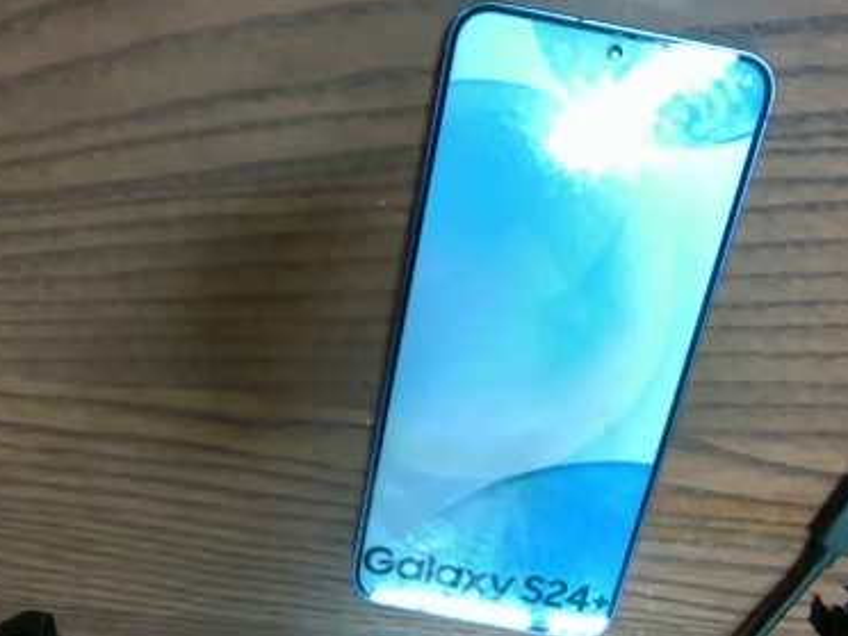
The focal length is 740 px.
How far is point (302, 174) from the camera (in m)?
0.185
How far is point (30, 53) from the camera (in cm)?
17.9
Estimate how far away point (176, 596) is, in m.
0.224
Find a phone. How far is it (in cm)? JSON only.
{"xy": [600, 117], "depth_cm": 17.0}
